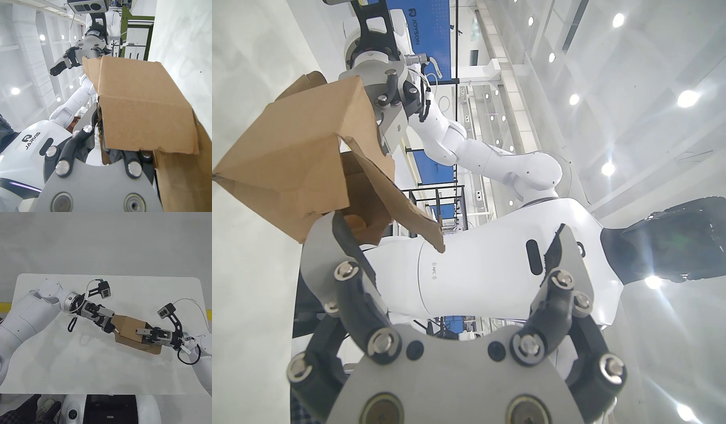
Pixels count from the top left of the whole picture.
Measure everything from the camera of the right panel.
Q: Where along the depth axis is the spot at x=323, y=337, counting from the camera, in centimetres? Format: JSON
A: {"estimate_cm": 6.7}
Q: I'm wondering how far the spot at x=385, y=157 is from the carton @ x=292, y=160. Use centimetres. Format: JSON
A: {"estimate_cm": 7.0}
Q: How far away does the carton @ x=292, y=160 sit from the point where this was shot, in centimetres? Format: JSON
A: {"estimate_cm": 9.9}
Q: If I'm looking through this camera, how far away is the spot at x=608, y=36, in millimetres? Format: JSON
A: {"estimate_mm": 3238}
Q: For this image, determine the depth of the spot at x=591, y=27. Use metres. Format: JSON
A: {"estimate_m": 3.475}
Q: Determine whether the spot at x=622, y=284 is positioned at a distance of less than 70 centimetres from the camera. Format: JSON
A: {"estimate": true}
